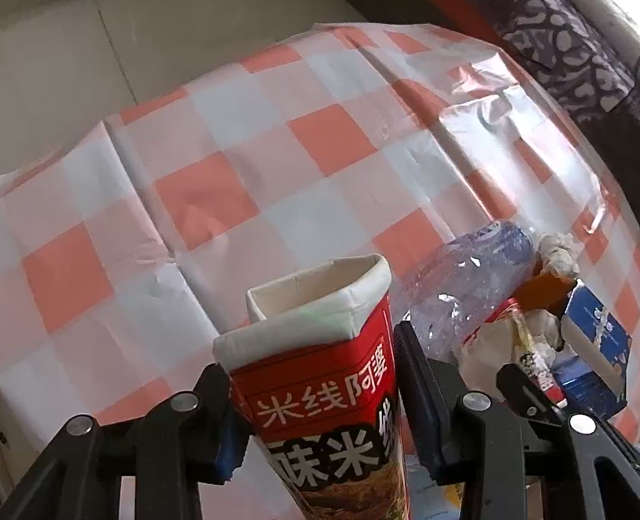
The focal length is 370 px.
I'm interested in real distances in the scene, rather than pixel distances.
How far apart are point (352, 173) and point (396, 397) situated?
197 millimetres

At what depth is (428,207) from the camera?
0.904 ft

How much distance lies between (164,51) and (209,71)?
109 mm

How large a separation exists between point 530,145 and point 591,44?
0.306m

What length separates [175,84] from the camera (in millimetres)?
550

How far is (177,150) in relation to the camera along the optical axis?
0.760 feet

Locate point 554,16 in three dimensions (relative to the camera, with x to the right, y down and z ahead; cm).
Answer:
(37.6, -38.7, 39.7)

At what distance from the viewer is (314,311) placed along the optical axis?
0.245 feet

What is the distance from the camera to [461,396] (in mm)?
78

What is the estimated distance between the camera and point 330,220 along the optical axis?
0.815ft

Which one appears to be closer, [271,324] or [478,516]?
[478,516]

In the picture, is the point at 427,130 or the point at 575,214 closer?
the point at 427,130

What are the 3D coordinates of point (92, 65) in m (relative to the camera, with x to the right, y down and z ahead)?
(-0.429, -0.355, 0.512)

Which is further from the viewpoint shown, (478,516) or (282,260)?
(282,260)

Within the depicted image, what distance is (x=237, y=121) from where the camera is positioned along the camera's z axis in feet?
0.825

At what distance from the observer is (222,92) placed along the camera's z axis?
0.255 metres

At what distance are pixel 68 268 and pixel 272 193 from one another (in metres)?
0.145

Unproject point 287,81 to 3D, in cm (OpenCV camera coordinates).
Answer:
(-2.8, -14.7, 27.6)

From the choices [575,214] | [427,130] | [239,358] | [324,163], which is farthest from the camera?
[575,214]

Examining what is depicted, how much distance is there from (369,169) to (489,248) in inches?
4.34

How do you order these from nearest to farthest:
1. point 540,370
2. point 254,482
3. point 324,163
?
1. point 254,482
2. point 540,370
3. point 324,163

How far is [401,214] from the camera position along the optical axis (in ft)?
0.873

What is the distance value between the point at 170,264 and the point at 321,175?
0.121 m
